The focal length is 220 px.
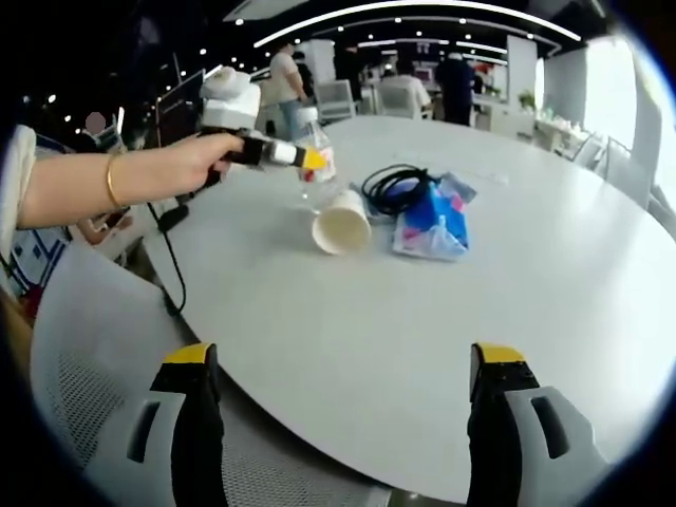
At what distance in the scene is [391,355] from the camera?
189 mm

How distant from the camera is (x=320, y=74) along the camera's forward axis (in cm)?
283.6

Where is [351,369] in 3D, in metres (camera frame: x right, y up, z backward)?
(0.008, -0.110, -0.184)

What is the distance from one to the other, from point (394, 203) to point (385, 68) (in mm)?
3676

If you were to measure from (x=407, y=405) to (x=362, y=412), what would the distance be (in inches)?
1.50

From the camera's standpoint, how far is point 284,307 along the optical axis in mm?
243

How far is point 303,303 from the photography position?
9.68 inches

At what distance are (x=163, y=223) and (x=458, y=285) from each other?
607mm

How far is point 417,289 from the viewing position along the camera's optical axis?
0.788 feet

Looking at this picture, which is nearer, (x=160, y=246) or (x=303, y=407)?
(x=303, y=407)

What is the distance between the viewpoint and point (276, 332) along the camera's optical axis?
22.1 cm

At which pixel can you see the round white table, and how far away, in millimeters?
[506,317], 191 millimeters

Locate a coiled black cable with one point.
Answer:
(395, 187)

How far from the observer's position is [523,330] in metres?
0.174

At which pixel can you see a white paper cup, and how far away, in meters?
[338,224], 0.278 meters

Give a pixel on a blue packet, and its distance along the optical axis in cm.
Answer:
[430,225], 25.8 cm

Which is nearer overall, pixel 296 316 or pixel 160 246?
pixel 296 316

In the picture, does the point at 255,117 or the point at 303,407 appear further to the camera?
the point at 255,117

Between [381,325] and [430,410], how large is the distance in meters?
0.099

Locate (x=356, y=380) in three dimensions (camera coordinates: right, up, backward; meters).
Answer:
(0.012, -0.117, -0.175)

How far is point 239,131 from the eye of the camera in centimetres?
20.2
